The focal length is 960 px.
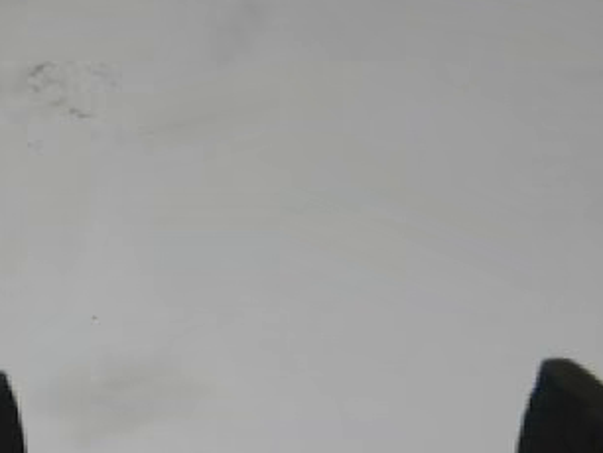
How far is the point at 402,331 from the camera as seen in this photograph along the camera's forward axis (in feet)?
1.27

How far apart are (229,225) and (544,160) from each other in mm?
147

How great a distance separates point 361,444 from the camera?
0.36m

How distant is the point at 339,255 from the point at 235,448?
0.10 m

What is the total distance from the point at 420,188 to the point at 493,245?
4.3 centimetres

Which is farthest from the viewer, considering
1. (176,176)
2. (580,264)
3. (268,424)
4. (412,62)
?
(412,62)

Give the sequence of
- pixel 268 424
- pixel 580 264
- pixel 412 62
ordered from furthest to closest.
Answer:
pixel 412 62
pixel 580 264
pixel 268 424

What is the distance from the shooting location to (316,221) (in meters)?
0.42

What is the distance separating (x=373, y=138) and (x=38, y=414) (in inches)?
7.72

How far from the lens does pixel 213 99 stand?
18.69 inches

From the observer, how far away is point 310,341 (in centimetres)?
38.5

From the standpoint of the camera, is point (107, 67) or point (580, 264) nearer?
point (580, 264)

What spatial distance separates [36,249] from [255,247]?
0.10 meters

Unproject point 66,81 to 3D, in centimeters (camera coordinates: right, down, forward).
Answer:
(-11.8, -7.3, 48.6)

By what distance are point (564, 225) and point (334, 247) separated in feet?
0.33

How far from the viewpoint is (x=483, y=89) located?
473mm

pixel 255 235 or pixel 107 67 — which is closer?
pixel 255 235

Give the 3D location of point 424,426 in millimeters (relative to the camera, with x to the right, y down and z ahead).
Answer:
(46, 75, 361)

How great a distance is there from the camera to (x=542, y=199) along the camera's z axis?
0.43m

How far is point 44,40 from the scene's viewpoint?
50.7cm

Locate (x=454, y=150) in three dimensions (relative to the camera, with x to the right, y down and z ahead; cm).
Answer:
(7.1, -3.5, 44.9)

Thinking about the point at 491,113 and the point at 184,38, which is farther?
the point at 184,38

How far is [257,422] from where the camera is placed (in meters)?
0.36
